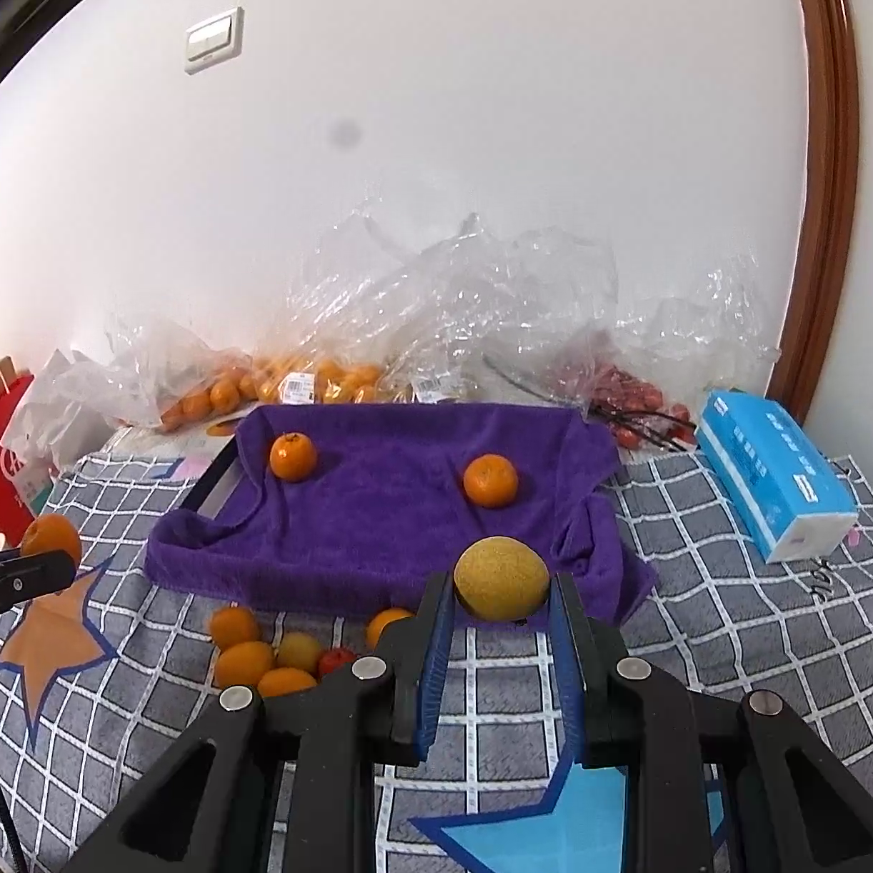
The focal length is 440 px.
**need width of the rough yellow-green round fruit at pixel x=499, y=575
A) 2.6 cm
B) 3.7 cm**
A

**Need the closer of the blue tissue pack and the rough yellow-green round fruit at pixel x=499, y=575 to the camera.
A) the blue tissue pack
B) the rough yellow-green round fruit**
B

